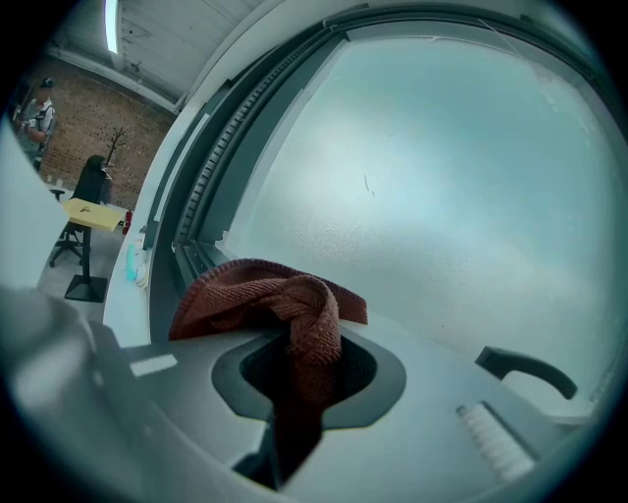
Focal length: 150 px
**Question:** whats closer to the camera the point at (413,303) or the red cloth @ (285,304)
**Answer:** The red cloth @ (285,304)

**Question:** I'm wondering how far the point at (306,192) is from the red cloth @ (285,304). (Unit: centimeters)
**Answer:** Roughly 15cm

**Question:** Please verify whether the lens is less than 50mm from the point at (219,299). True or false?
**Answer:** False

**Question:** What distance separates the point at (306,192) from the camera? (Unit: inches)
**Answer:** Roughly 7in

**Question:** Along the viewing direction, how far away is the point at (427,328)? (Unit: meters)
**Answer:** Roughly 0.10m

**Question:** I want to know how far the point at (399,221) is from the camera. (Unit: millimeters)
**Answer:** Roughly 127mm

